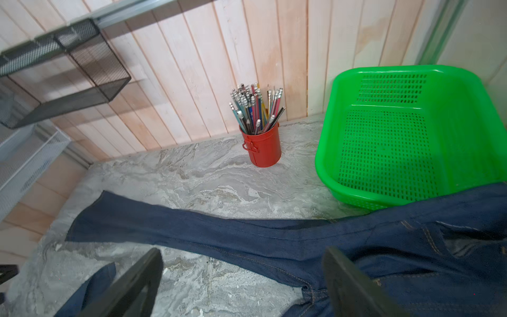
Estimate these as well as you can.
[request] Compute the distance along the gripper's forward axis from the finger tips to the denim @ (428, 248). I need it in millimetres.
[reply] About 114 millimetres along the axis.
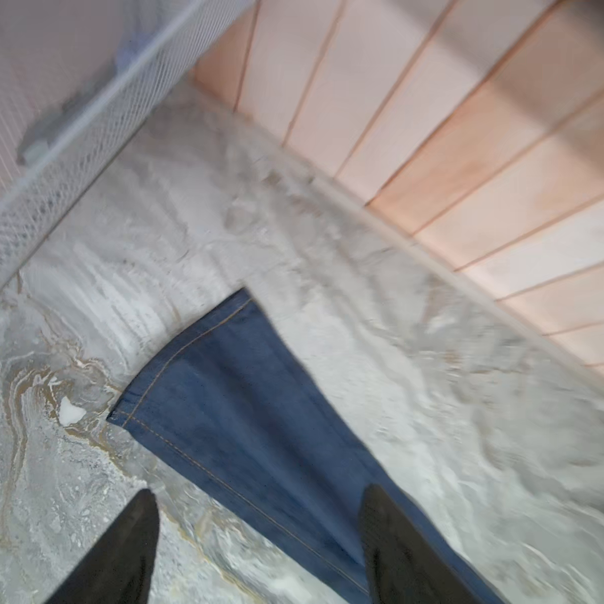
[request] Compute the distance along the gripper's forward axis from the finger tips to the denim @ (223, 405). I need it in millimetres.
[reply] About 157 millimetres along the axis.
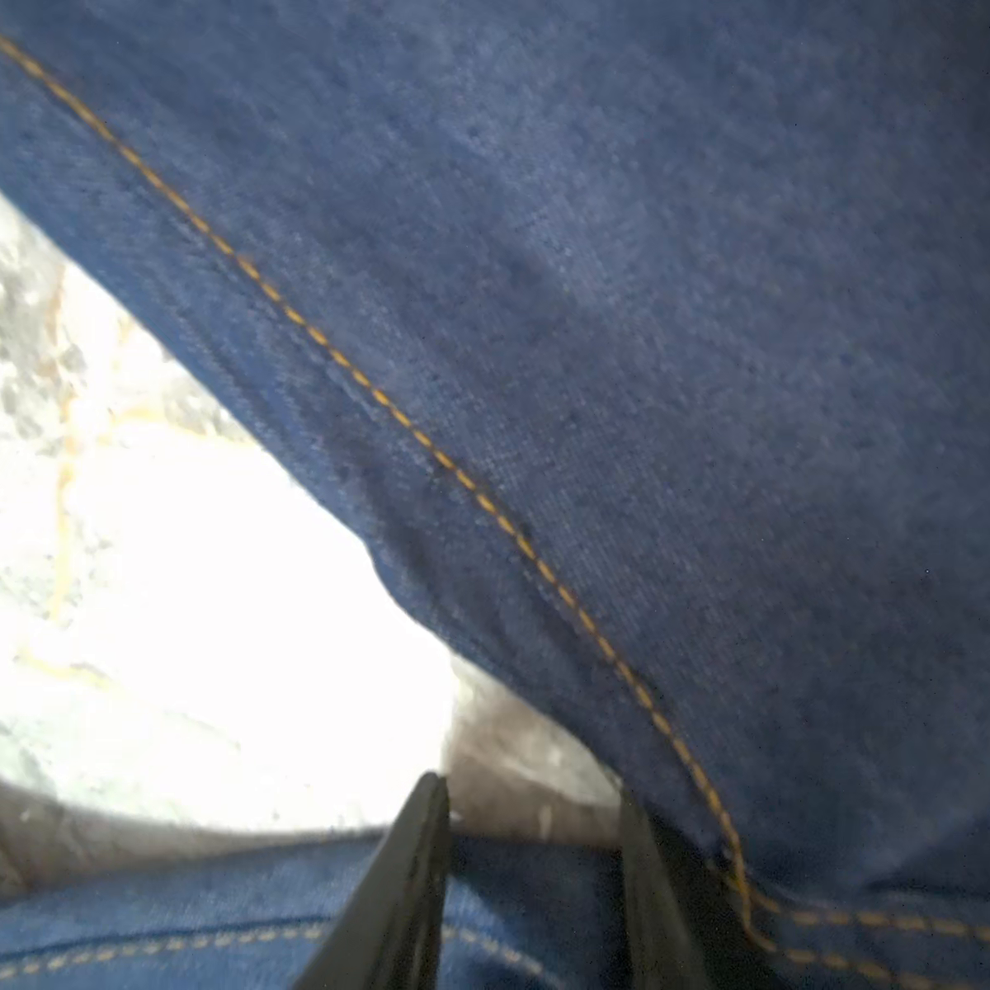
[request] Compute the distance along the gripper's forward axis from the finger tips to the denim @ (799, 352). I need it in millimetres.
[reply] About 14 millimetres along the axis.
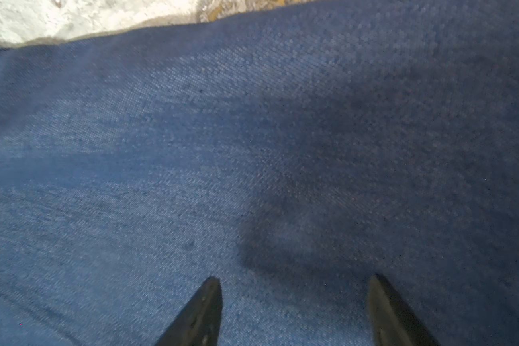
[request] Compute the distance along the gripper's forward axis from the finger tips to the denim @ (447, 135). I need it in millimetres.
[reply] About 16 millimetres along the axis.
